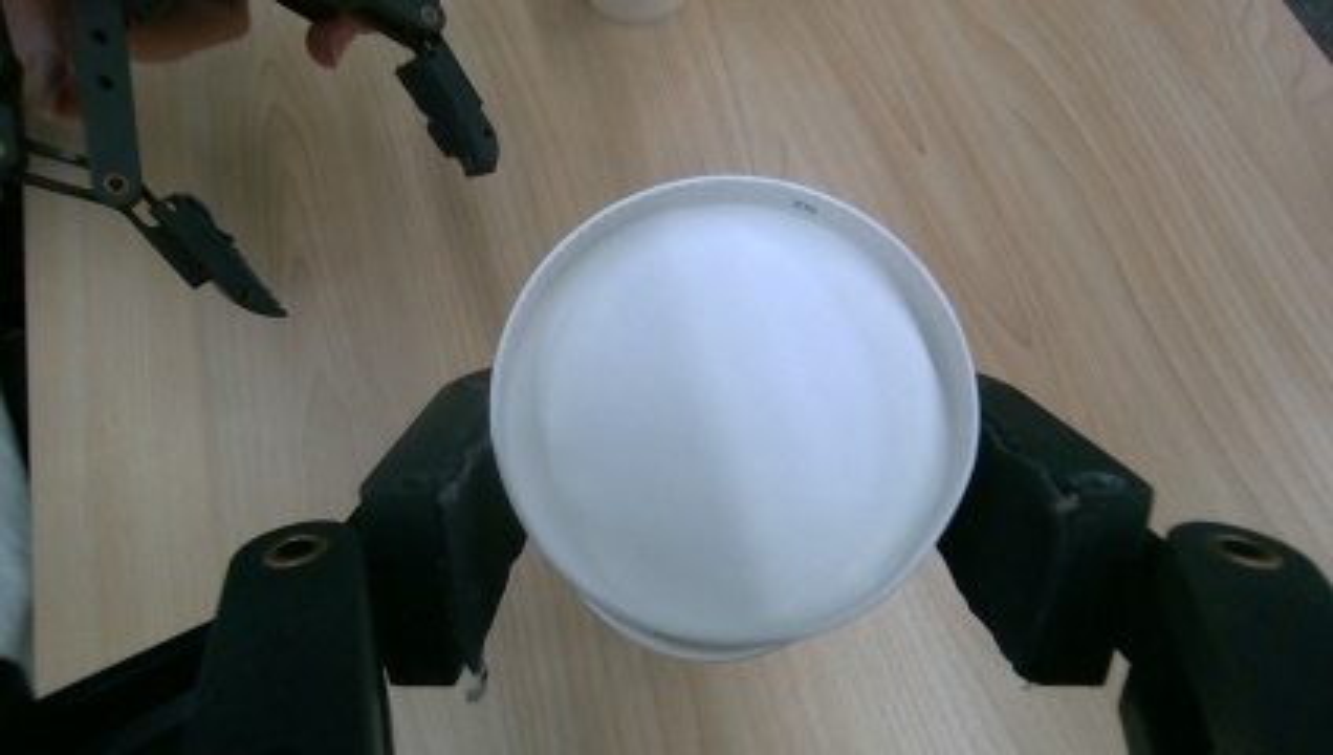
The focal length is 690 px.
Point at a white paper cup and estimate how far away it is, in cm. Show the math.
Pixel: (734, 382)
Opposite edges: (570, 234), (895, 584)
Size in pixels = √((895 - 570)² + (584 - 234)²) = 478 px
Physical size ≈ 5.4 cm
Distance = focal length · physical size / size in pixels = 690 · 5.4 / 478 = 7.8 cm
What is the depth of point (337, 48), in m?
0.21
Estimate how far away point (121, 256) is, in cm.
31.4
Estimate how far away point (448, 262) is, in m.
0.30
